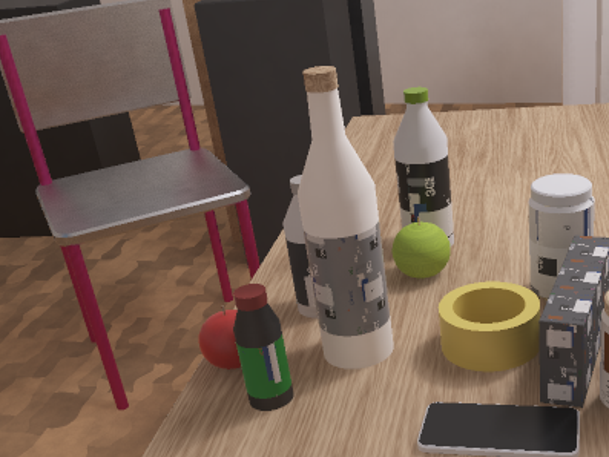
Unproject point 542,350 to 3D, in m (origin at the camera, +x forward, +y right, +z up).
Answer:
(0.728, 0.216, -0.110)

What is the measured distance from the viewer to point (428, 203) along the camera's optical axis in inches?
41.67

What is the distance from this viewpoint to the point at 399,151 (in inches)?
41.27

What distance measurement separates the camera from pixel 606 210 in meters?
1.13

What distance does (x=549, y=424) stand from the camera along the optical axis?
70.8cm

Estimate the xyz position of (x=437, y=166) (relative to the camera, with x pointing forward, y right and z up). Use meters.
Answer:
(1.044, 0.169, 0.078)

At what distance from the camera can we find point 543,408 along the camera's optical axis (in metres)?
0.73

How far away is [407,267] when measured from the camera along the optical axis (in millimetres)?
1000

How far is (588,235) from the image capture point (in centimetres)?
88.7

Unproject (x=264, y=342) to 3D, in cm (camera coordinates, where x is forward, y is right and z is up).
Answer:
(78.5, -3.6, -10.8)

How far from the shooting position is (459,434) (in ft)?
2.35

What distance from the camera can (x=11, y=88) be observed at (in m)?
2.09
